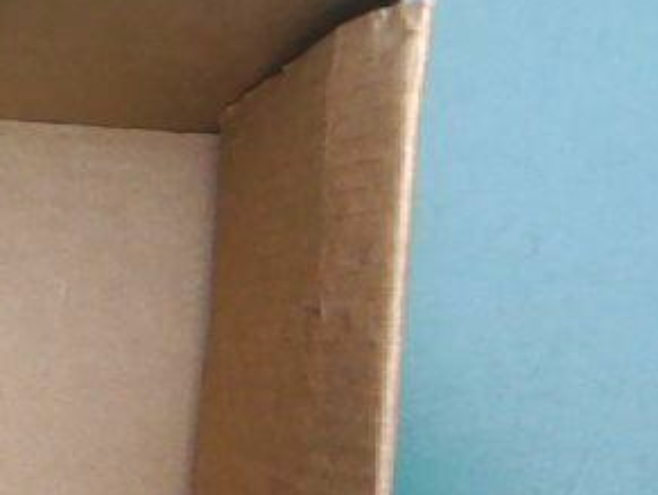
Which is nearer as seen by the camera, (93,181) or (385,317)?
(385,317)

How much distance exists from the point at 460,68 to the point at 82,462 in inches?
5.44

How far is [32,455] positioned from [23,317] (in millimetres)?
35

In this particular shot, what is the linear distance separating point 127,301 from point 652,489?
13.8 centimetres

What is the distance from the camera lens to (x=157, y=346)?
27.7 cm

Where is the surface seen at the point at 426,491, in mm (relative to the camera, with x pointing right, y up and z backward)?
(24, -61, -279)

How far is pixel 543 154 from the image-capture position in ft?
0.952

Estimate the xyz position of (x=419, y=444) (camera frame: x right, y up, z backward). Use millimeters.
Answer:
(22, -49, -280)

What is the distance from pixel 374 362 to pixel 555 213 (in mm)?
122

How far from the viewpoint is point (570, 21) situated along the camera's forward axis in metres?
0.295

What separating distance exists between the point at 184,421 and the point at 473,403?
0.238ft

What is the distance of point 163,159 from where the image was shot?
0.283 metres

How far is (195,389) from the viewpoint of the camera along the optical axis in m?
0.276

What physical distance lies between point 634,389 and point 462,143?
75mm

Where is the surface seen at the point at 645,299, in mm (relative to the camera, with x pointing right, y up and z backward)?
(78, -13, -287)

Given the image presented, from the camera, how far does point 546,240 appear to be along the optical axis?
0.287 m

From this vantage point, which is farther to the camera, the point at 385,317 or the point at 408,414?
the point at 408,414

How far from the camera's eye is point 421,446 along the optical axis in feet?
0.918

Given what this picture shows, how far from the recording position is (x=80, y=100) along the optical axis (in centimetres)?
26.2

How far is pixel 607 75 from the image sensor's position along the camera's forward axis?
0.293 metres
